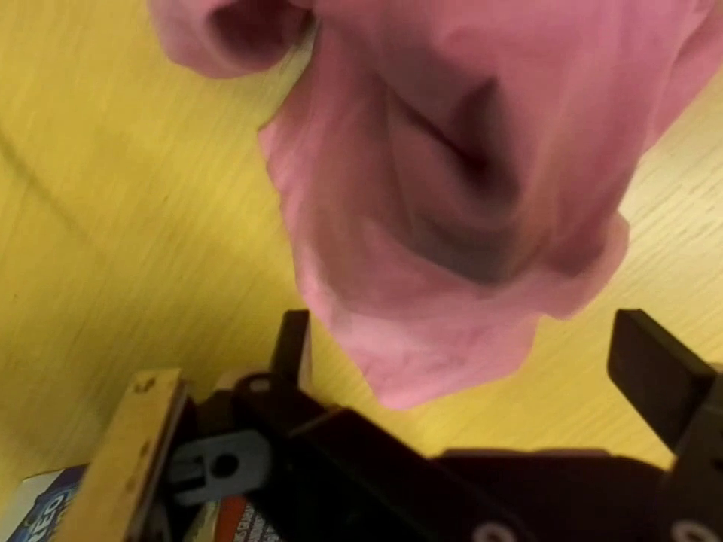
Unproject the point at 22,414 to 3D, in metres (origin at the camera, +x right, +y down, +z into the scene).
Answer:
(-0.207, 0.088, 0.339)

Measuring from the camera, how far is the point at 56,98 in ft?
0.769

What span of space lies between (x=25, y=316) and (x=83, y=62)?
0.148m

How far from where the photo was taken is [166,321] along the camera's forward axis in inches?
11.28

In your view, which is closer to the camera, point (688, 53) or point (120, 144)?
point (688, 53)

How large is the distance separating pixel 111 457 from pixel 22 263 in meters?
0.232

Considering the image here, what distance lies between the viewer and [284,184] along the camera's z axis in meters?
0.231

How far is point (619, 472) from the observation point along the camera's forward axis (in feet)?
0.301

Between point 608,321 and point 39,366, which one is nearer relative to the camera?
point 608,321

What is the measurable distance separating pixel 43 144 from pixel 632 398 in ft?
0.826

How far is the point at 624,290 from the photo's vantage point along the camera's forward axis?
239mm

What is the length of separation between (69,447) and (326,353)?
0.191 meters

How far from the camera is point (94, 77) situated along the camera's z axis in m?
0.227

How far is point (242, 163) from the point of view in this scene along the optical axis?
0.777 ft

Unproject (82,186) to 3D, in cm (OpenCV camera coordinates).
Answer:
(-12.8, -3.9, 25.4)

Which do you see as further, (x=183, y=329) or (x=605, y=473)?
(x=183, y=329)

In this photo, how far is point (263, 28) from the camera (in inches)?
7.83

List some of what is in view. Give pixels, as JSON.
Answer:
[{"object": "pink cloth", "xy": [427, 330]}]
